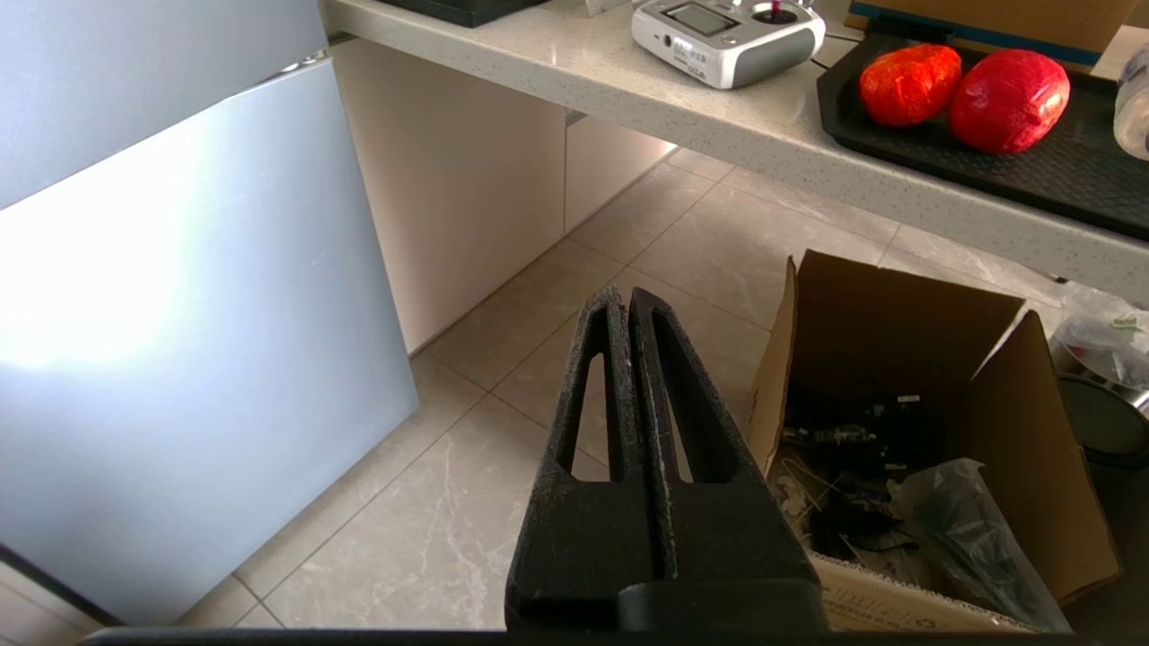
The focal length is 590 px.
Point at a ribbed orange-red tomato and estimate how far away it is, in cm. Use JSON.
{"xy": [911, 77], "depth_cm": 50.0}
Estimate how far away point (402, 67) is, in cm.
99.7
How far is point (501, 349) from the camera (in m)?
1.493
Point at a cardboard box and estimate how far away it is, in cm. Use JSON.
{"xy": [883, 328], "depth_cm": 117.5}
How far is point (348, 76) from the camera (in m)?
0.925
